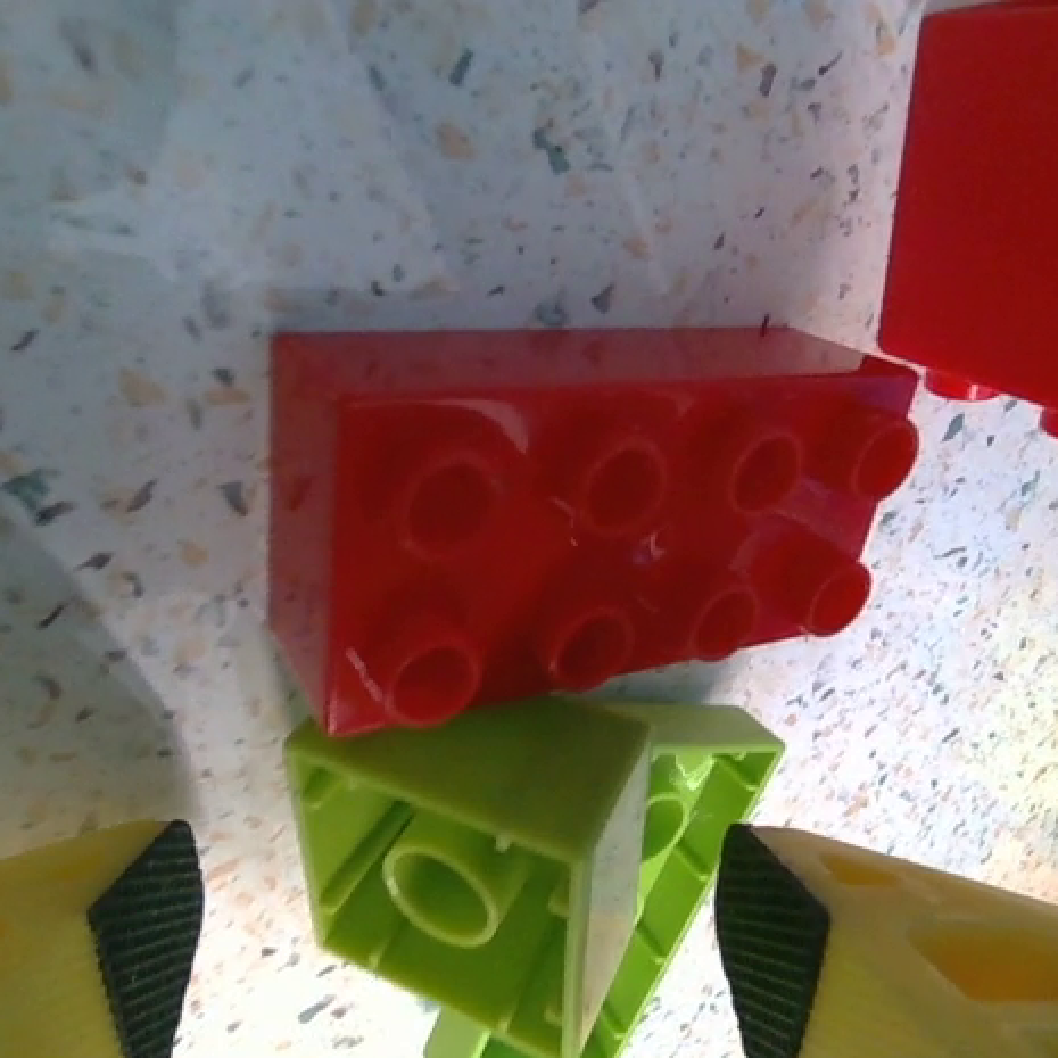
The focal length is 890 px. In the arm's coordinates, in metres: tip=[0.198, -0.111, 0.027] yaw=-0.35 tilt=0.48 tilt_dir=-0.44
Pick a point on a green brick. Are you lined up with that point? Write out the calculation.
Green brick: at (715, 756)
Going straight down, the gripper lands at: (457, 870)
Offset right in the picture ≈ 0.044 m
Offset up in the picture ≈ -0.010 m (measured in the arm's xy plane; from this camera angle, the point appears above the landing spot)
Picture right, in the arm's axes = (cos(yaw), sin(yaw)) = (cos(-0.35), sin(-0.35)) = (0.939, -0.343)
Picture up, in the arm's axes = (-sin(yaw), cos(yaw)) = (0.343, 0.939)
Move = offset right × picture right + offset up × picture up = 0.044 × (0.939, -0.343) + (-0.010) × (0.343, 0.939) = (0.038, -0.024) m
New position = tip + move = (0.198, -0.111) + (0.038, -0.024) = (0.236, -0.135) m
Distance to move = √(0.038² + (-0.024)²) = 0.045 m
Lined up (within 0.02 m)? 0.045 ≥ 0.02, so no
